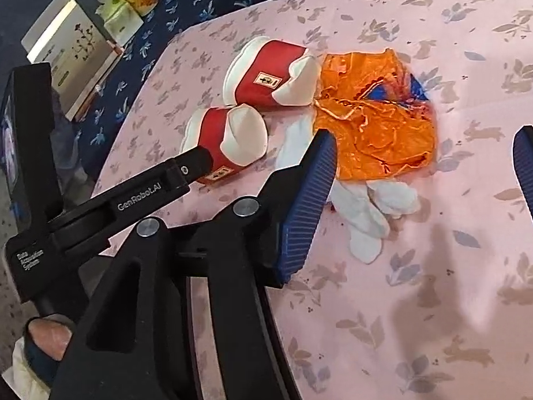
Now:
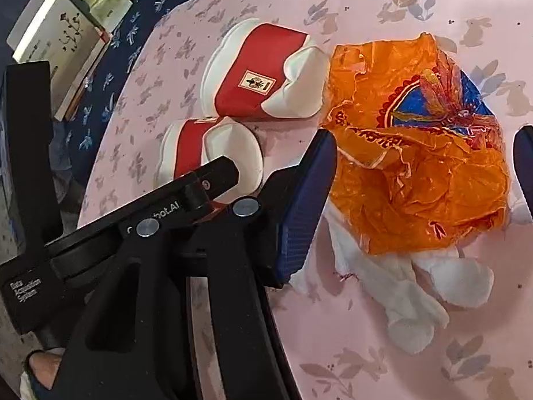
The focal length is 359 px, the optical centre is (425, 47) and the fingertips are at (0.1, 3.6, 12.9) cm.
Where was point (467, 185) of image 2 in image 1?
[406, 140]
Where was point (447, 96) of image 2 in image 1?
[400, 90]
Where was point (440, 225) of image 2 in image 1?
[387, 165]
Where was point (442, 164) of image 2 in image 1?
[389, 124]
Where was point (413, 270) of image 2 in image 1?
[367, 191]
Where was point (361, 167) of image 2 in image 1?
[337, 120]
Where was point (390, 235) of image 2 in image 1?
[354, 168]
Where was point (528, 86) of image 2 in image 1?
[457, 84]
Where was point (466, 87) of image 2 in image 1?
[414, 84]
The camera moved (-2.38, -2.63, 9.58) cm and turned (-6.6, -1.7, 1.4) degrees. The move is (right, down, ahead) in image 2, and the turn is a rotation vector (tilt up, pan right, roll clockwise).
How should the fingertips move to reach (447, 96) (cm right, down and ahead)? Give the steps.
Same point in image 1: (400, 90)
Lens distortion: small
Without the rotation = (400, 90) rotated by (6.6, 1.7, -1.4) degrees = (411, 49)
Disparity in y = 49 - 96 = -47 px
Pixels from centre = 49 - 47 = 2 px
Depth = (focal length * move down - pixels from centre * move ahead) / disparity = (359 * (-2.63) - 2 * 9.58) / (-47) = (-944.17 - 19.16) / (-47) = -963.33 / (-47) = 20.5 cm
Right of the camera = (x - centre x) * depth / focal length = (447 - 425) * 20.5 / 359 = 1.3 cm
Down from the camera = (y - centre y) * depth / focal length = (96 - 47) * 20.5 / 359 = 2.8 cm
From the fingertips = (right, down, depth) - fingertips = (1.3, 2.8, 20.5) - (0.1, 3.6, 12.9) = (1.2, -0.8, 7.6) cm
If I closed now, would that point be between the fingertips? no
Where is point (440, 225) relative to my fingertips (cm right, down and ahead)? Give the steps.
Same point in image 1: (387, 165)
Lens distortion: too large to triangulate
Depth: about 14.1 cm
Right of the camera: about 0.7 cm
Down from the camera: about 7.7 cm
From the fingertips = (right, down, depth) - fingertips = (0.7, 7.7, 14.1) - (0.1, 3.6, 12.9) = (0.6, 4.1, 1.2) cm
If I closed now, would that point be between the fingertips? no
